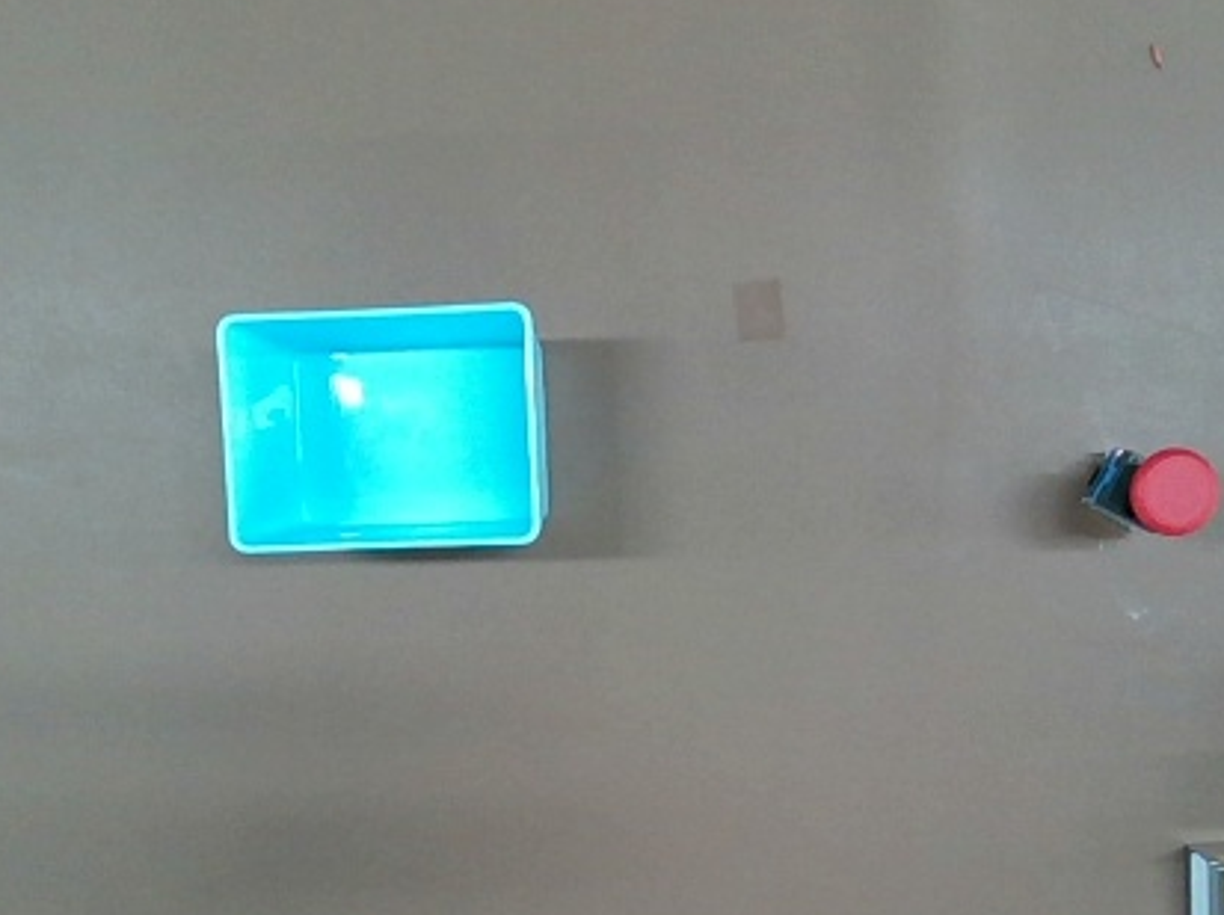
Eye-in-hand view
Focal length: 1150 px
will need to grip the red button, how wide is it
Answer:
4.0cm.
